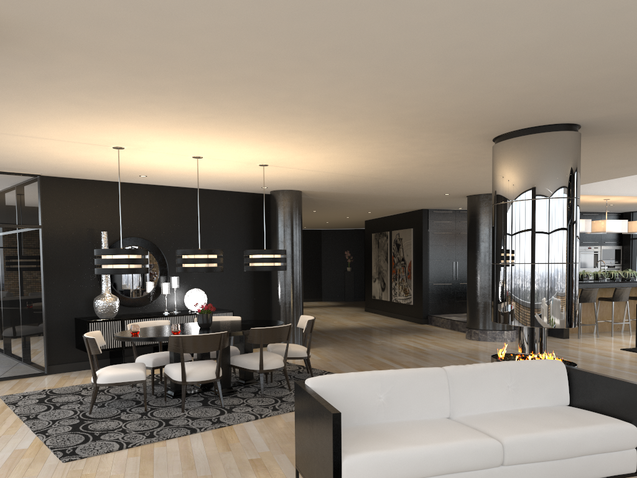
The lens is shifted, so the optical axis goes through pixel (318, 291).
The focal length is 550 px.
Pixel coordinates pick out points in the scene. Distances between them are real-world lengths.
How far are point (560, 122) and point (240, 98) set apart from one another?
286cm

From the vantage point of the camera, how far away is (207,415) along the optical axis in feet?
17.8

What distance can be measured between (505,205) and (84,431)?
4.45 metres

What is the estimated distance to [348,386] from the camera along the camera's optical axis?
3.47m

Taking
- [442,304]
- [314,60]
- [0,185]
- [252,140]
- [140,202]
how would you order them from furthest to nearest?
[442,304], [140,202], [0,185], [252,140], [314,60]

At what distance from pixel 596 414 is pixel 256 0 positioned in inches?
125

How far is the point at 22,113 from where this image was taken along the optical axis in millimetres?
4405

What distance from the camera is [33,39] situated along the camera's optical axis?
9.70ft

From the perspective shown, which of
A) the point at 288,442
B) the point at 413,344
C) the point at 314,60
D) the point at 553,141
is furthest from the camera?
the point at 413,344

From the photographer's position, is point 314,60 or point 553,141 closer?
point 314,60

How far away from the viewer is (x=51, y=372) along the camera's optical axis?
761 cm

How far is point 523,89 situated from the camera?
3.93 metres

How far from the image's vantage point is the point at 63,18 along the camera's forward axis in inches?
107

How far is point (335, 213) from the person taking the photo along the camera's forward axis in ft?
45.4

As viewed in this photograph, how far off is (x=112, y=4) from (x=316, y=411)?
230cm

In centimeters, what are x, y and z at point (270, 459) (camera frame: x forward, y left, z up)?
(426, 37, -130)

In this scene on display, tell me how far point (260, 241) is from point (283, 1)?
7229 mm

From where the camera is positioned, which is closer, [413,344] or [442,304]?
[413,344]

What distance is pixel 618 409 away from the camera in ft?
11.6

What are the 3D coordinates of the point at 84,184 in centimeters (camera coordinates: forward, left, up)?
(782, 334, 153)

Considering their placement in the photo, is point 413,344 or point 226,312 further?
point 413,344

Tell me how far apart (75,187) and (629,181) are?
9988 millimetres

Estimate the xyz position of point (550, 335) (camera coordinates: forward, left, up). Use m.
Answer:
(10.79, -4.57, -0.87)
